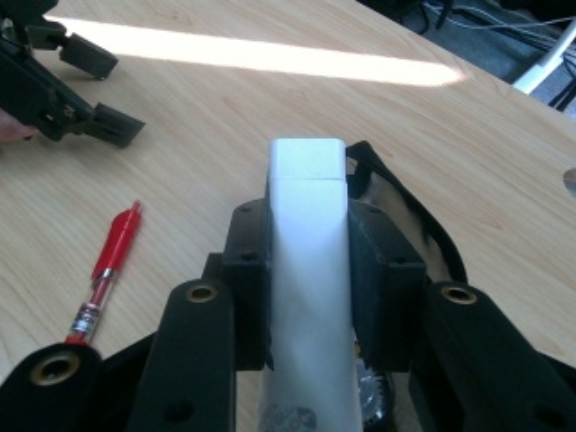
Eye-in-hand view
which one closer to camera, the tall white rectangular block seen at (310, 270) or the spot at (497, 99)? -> the tall white rectangular block seen at (310, 270)
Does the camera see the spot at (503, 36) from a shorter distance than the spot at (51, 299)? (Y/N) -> N
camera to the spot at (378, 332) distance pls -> 3.1 inches
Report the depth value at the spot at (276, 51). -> 15.5 inches
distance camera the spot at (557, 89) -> 62.1 inches
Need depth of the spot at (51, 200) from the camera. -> 10.0 inches
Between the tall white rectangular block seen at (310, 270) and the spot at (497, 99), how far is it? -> 15.3 inches
